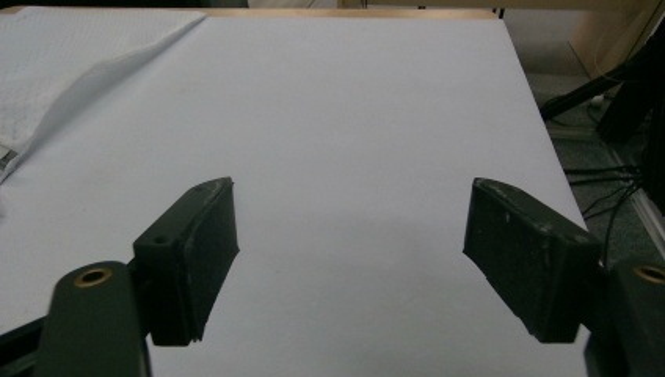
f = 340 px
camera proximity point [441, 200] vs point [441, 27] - point [441, 200]
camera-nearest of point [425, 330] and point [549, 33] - point [425, 330]
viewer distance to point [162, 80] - 32.2 cm
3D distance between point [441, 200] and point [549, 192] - 6.1 cm
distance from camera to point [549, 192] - 19.2 cm
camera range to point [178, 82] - 31.7 cm
